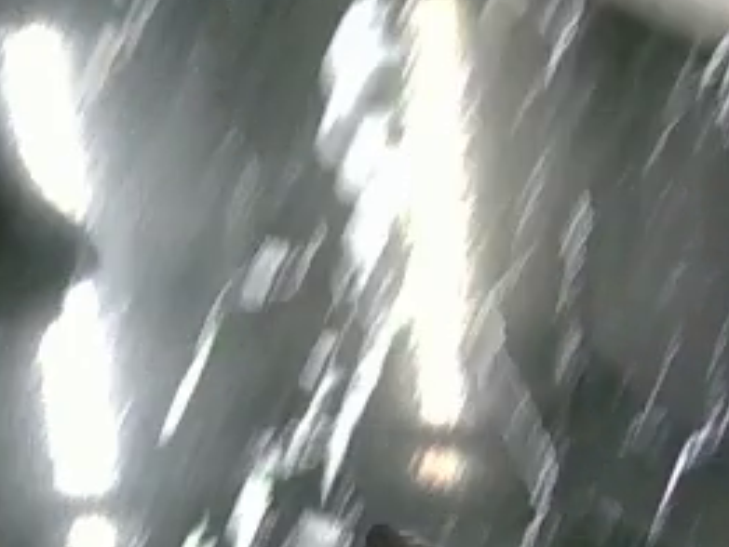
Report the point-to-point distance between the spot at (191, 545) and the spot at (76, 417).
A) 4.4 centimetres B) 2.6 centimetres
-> A
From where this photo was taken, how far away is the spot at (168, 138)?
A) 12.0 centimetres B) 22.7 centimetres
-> B
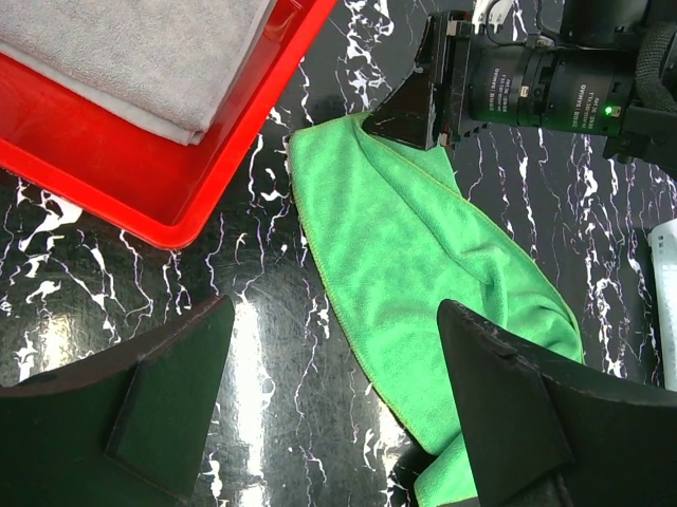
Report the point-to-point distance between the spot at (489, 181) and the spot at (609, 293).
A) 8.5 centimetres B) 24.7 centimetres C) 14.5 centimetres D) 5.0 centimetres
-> B
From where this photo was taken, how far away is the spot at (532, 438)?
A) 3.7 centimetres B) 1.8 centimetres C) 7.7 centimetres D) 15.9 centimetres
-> C
